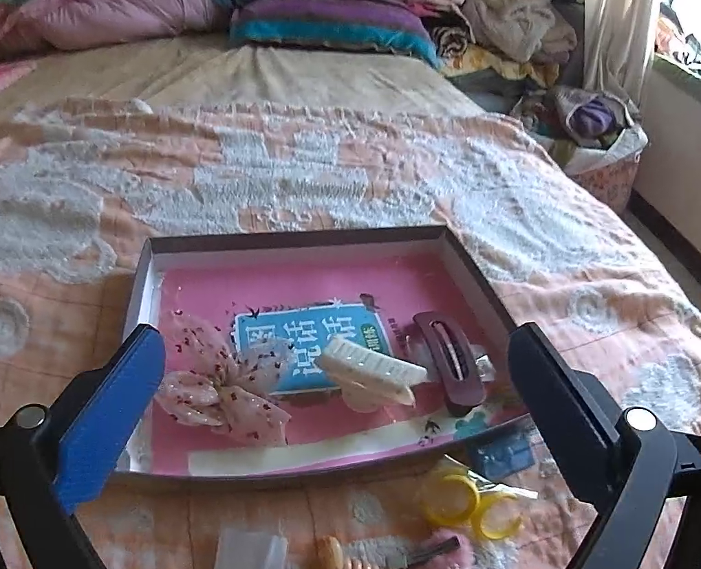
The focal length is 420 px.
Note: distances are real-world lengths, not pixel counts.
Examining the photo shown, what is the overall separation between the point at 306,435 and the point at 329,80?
79.5 centimetres

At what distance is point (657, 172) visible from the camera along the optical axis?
1.42 m

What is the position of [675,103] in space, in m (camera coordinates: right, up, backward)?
(1.359, 0.667, -1.245)

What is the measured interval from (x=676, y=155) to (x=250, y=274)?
5.822ft

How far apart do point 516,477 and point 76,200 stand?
52.2 centimetres

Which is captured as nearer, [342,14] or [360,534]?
[360,534]

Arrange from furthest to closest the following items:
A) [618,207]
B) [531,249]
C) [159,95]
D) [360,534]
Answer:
[618,207]
[159,95]
[531,249]
[360,534]

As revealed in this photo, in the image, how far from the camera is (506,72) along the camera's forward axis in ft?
4.99

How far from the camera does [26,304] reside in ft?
0.98

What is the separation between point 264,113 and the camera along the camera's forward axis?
2.148 ft

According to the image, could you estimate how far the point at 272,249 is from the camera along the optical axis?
0.39m

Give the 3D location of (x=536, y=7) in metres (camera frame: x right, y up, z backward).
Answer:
(0.823, 1.145, -1.399)

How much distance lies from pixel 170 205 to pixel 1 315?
0.749 feet

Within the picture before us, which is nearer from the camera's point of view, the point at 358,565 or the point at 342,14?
the point at 358,565

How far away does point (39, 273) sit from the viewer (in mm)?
332

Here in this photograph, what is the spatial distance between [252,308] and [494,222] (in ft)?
1.08

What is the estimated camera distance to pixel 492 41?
1455 millimetres

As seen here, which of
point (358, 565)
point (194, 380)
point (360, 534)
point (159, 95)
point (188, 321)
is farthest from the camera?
point (159, 95)

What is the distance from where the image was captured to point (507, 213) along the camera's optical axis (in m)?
0.54

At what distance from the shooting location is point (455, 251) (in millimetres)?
421

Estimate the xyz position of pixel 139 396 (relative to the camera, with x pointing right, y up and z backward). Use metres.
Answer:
(-0.052, -0.030, -0.095)

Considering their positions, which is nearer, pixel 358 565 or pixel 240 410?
pixel 358 565

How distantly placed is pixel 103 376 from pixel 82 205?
427 mm
